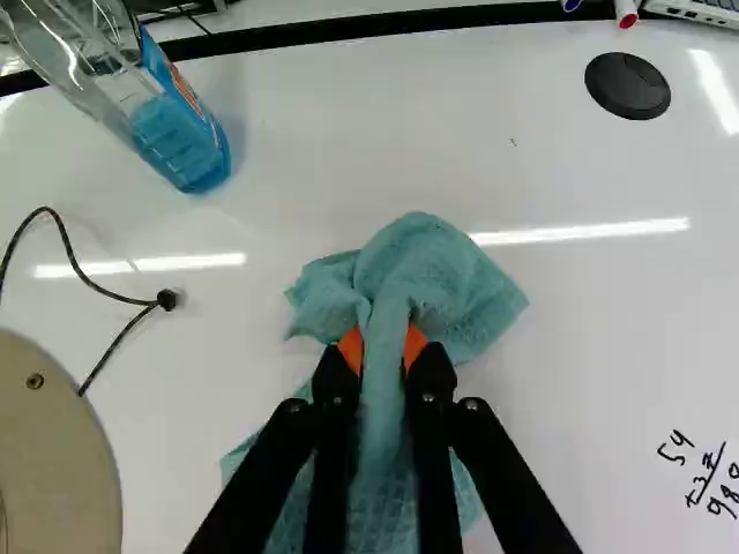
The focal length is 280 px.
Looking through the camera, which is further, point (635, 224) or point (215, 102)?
point (215, 102)

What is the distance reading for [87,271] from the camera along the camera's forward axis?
24.0 centimetres

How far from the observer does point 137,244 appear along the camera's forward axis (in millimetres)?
246

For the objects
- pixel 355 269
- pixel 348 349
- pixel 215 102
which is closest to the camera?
pixel 348 349

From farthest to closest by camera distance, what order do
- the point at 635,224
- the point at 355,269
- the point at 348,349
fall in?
the point at 635,224
the point at 355,269
the point at 348,349

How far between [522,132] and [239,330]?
1.041 ft

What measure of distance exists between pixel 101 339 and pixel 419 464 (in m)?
0.278

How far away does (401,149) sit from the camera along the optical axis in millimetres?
266

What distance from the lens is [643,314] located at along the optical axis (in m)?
0.224

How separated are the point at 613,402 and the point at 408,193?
23.7 centimetres

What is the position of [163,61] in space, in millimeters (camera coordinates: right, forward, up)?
(-149, 185, 156)

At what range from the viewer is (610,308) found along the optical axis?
22.6 centimetres

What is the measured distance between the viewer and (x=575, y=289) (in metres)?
0.231

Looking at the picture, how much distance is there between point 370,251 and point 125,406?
8.96 inches

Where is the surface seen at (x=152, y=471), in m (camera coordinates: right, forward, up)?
(-0.167, 0.199, -0.135)

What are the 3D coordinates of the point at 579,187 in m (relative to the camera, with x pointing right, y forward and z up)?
(0.183, 0.253, 0.093)

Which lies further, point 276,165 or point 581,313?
point 276,165

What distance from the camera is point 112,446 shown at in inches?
8.07

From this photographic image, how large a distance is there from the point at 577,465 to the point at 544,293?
12.9 cm

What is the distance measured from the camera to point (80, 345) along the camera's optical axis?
226 millimetres

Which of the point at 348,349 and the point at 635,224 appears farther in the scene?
the point at 635,224

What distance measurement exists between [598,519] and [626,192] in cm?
27.0

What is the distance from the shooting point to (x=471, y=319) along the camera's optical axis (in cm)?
19.1
